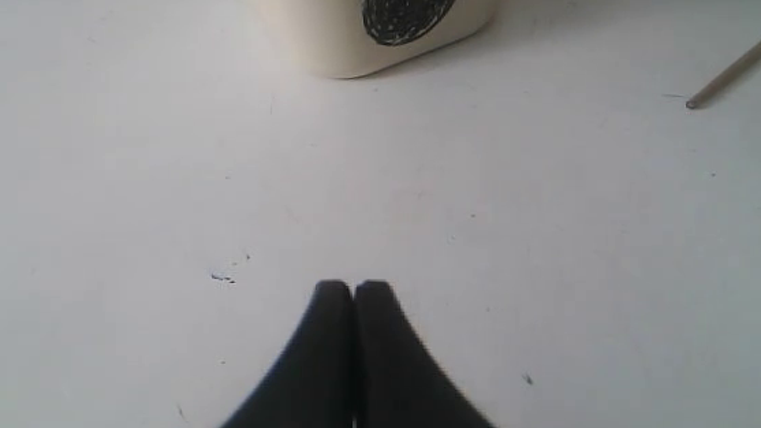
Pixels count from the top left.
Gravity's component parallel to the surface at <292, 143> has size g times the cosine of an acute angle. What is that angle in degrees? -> 90 degrees.
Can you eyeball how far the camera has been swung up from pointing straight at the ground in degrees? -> 46 degrees.
